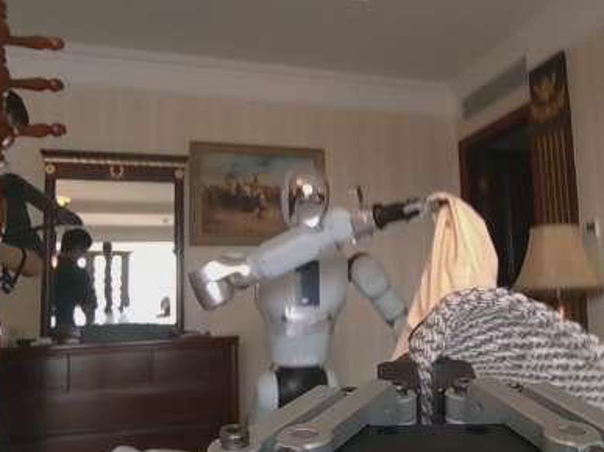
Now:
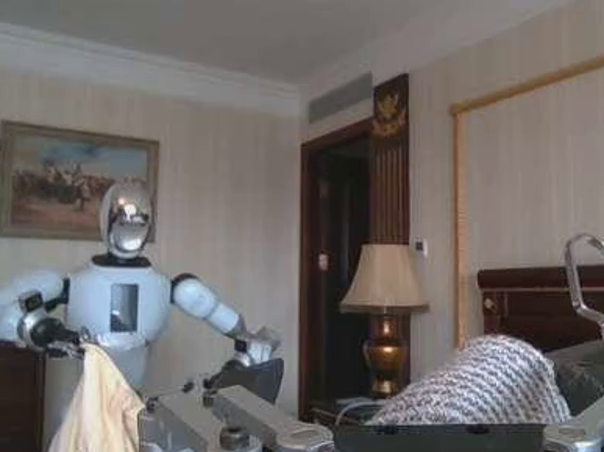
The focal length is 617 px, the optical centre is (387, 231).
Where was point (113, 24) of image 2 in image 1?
[278, 42]
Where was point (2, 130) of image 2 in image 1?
[191, 149]
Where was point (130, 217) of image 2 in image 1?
[308, 196]
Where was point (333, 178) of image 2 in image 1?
[492, 172]
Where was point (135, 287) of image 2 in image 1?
[316, 263]
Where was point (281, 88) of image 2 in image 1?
[435, 88]
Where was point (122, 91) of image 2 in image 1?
[289, 105]
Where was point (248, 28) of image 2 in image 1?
[401, 29]
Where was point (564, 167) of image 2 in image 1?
out of view
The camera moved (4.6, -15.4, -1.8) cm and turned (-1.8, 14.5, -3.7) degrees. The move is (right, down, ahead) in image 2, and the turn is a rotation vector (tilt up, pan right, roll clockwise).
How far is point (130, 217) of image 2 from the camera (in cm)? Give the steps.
Match in image 1: (308, 196)
Lens distortion: small
Without the rotation = (308, 196) rotated by (1.8, -14.5, 3.7) degrees = (143, 163)
Parallax in y = 163 − 217 = -54 px
Pixels from centre = 163 − 231 = -68 px
Depth = (focal length × move down − pixels from centre × move ahead) / parallax = (617 × (-15.4) − (-68) × (-1.8)) / (-54) = (-9501.8 − 122.4) / (-54) = -9624.2 / (-54) = 178.2 cm
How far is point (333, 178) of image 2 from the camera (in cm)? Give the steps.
Match in image 1: (492, 172)
Lens distortion: small
Without the rotation = (492, 172) rotated by (1.8, -14.5, 3.7) degrees = (339, 155)
Parallax in y = 155 − 178 = -23 px
Pixels from centre = 155 − 231 = -76 px
Depth = (focal length × move down − pixels from centre × move ahead) / parallax = (617 × (-15.4) − (-76) × (-1.8)) / (-23) = (-9501.8 − 136.8) / (-23) = -9638.6 / (-23) = 419.1 cm
